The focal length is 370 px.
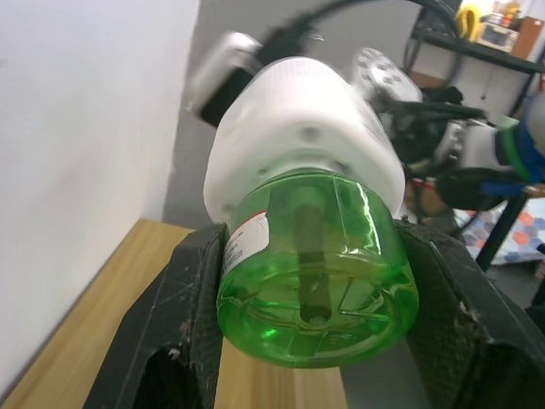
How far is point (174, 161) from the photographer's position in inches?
27.27

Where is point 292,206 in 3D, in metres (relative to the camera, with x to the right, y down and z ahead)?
(0.004, 0.000, 0.076)

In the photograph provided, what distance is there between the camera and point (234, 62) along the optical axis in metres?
0.172

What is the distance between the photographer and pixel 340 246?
6.7 cm

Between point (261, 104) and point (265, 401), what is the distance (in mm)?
327

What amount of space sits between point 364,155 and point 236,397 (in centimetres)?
32.3

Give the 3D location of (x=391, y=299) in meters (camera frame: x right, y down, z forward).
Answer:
(0.023, 0.018, 0.071)

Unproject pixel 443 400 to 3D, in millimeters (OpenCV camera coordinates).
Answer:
(31, 35, 66)

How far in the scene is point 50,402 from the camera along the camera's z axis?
0.294m

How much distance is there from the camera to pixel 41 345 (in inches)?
12.97

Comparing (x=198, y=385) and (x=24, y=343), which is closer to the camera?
(x=198, y=385)

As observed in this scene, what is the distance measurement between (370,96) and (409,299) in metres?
0.212

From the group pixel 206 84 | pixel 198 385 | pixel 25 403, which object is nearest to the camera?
pixel 198 385

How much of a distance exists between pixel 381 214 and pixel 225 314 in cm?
3.8

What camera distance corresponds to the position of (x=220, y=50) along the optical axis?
180mm

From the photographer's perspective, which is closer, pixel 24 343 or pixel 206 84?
pixel 206 84

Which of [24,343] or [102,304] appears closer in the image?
[24,343]

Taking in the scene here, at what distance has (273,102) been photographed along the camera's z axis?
0.101 m

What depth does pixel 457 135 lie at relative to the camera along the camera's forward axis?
12.35 inches

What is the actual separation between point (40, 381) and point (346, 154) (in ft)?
1.121

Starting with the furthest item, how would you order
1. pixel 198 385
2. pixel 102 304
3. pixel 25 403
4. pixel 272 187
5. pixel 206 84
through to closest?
pixel 102 304 > pixel 25 403 > pixel 206 84 > pixel 272 187 > pixel 198 385

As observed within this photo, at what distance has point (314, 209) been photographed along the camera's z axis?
75 mm

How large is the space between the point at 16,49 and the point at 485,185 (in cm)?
35.6
